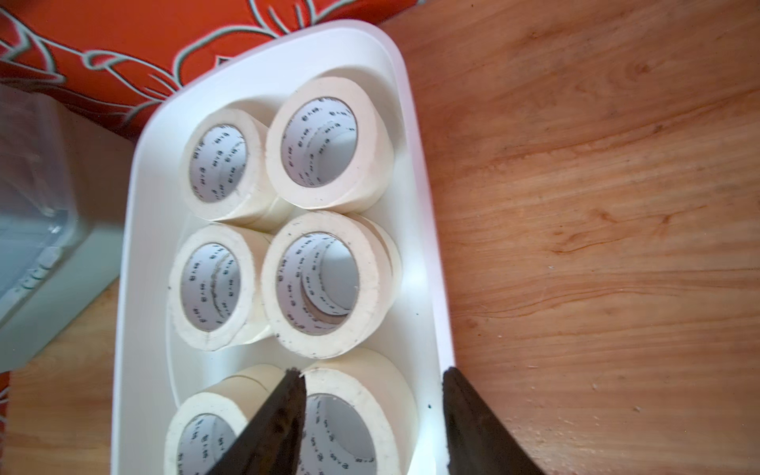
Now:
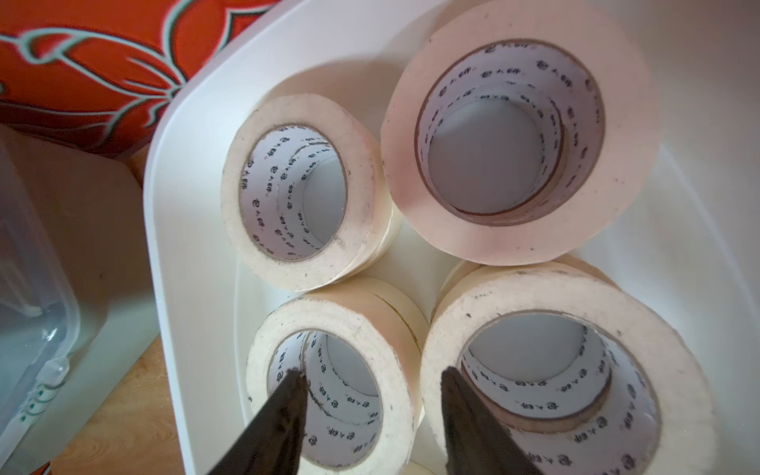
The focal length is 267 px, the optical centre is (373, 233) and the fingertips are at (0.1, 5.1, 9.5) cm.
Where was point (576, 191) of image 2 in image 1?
[343, 172]
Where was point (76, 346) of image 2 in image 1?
[68, 243]
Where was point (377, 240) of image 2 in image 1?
[262, 197]
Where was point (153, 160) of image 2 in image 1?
[146, 134]
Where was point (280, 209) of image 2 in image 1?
[221, 180]
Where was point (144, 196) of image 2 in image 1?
[135, 153]
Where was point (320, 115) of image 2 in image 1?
[241, 121]
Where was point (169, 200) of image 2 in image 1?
[150, 161]
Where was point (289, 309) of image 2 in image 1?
[204, 230]
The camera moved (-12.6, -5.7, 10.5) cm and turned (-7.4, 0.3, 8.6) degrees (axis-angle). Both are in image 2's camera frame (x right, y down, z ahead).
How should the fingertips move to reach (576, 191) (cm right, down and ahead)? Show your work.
Match in image 1: (343, 172)
Lens distortion: small
Corrected for the turn = (343, 172) rotated by (7.4, -0.3, -8.6) degrees = (329, 140)
Shift in x = 329 − 576 = -247 px
Pixels from centre = 329 − 373 = -44 px
Depth = (focal length × move right − pixels from centre × move ahead) ÷ shift = (267 × (-12.6) − (-44) × 10.5) ÷ (-247) = (-3364.2 − (-462)) ÷ (-247) = -2902.2 ÷ (-247) = 11.7 cm
Right of the camera ≈ 9.0 cm
Down from the camera ≈ -1.7 cm
Offset = (right, down, depth) − fingertips = (9.0, -1.7, 11.7) − (0.1, 5.1, 9.5) = (8.9, -6.8, 2.2) cm
Between the fingers? no
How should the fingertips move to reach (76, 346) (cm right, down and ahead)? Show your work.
Match in image 1: (68, 243)
Lens distortion: small, but non-square pixels can throw off triangulation
Depth ≈ 20.6 cm
Right of the camera ≈ -23.0 cm
Down from the camera ≈ 8.2 cm
Offset = (right, down, depth) − fingertips = (-23.0, 8.2, 20.6) − (0.1, 5.1, 9.5) = (-23.1, 3.1, 11.1) cm
Between the fingers? no
